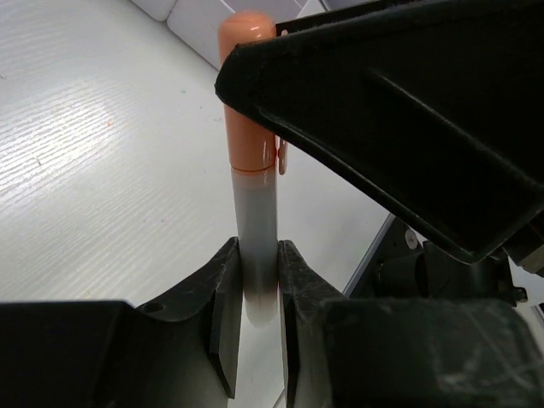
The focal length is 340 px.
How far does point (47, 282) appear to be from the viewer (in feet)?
0.749

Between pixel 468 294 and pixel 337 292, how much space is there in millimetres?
292

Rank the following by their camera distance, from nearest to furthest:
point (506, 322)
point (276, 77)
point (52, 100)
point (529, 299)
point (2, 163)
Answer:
point (506, 322), point (276, 77), point (2, 163), point (52, 100), point (529, 299)

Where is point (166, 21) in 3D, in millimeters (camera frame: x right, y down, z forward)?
(-105, -181, 333)

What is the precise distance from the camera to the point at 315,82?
3.11 inches

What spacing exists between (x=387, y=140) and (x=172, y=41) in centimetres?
31.8

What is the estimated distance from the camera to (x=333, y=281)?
388mm

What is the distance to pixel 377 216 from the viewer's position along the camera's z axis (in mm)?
467

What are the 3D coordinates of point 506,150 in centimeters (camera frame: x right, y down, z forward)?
(5.3, -1.2, 7.5)

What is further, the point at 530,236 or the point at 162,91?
the point at 162,91

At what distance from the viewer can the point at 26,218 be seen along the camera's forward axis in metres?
0.230

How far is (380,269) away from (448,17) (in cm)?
38.4

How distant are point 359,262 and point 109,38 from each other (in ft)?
1.184

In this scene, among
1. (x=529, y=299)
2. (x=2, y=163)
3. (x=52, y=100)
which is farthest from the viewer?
(x=529, y=299)

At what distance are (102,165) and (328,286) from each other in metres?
0.240

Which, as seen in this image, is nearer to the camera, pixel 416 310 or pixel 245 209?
pixel 416 310

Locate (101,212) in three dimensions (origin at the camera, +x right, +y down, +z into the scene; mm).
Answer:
(-132, 7, 259)

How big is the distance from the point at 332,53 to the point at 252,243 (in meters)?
0.069

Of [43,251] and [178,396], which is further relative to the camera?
[43,251]

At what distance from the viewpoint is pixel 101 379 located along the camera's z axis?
30 millimetres

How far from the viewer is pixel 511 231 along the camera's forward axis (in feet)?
0.264

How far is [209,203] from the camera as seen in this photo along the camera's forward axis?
317mm

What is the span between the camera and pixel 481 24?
6.9 centimetres
